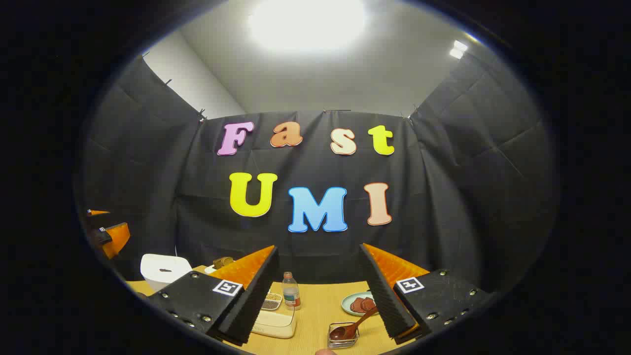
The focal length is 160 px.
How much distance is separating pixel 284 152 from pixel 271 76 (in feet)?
6.25

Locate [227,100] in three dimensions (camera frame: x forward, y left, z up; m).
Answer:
(2.264, 1.690, 1.690)

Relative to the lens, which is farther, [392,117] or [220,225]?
[392,117]

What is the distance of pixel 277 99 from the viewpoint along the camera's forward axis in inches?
97.25

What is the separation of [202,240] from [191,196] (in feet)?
1.18

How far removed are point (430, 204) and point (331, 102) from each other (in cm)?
244.7

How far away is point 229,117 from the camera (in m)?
1.13

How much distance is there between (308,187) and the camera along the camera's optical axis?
3.136 feet

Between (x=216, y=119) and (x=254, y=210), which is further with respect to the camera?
(x=216, y=119)

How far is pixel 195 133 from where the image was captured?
1.03 m

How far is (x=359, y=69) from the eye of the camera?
1.64 metres

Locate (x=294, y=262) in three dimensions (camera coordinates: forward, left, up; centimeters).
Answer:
(80.5, 13.2, -54.7)

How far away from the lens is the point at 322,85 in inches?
81.96

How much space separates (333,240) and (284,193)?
0.43 m

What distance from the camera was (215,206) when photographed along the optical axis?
2.853 feet

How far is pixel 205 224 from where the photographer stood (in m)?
0.82

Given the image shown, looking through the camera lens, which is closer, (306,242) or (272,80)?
(306,242)
